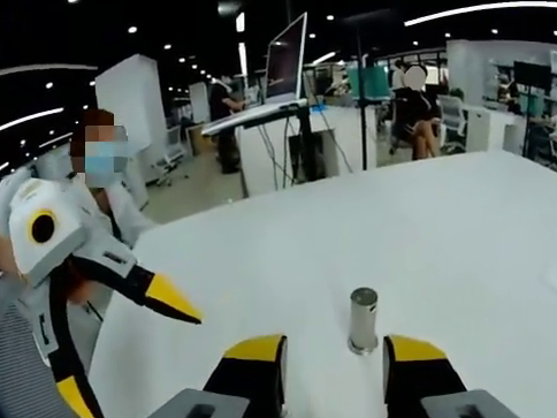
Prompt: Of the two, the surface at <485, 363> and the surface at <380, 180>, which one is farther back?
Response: The surface at <380, 180>

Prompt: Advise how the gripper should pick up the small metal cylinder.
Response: Grip it gently around its sides.

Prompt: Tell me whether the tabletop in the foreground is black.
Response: No, it is white.

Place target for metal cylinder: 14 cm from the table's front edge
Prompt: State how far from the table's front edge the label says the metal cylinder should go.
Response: The label says it should go 14 cm from the table's front edge.

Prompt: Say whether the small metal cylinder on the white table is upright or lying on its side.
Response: The small metal cylinder is standing upright.

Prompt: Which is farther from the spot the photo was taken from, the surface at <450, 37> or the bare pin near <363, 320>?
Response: The surface at <450, 37>

